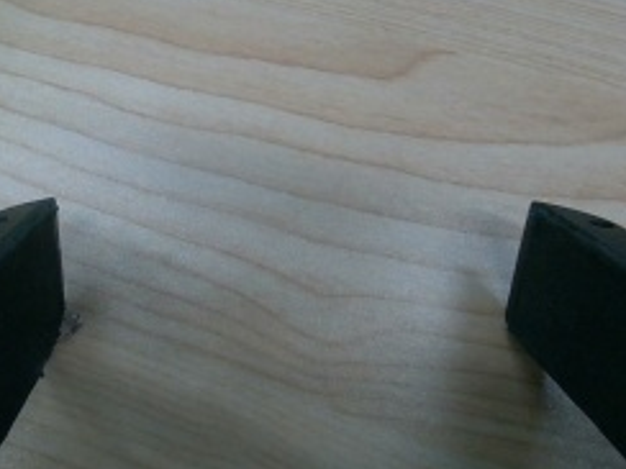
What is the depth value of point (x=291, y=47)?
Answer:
12.8 centimetres
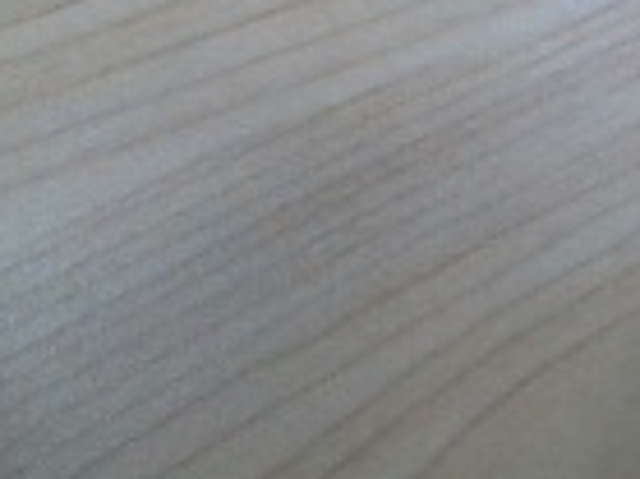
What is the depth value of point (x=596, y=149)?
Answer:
11.3 centimetres
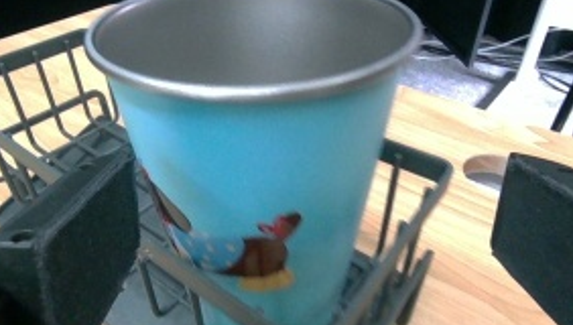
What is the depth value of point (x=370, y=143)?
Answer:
11.5 centimetres
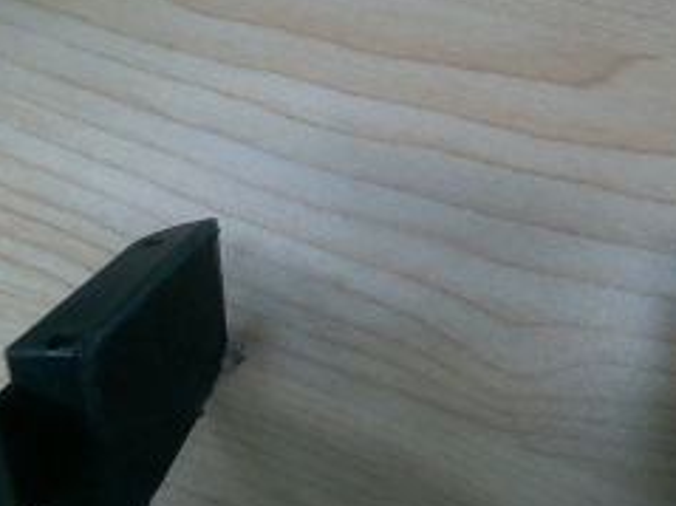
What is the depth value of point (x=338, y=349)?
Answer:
10.2 centimetres
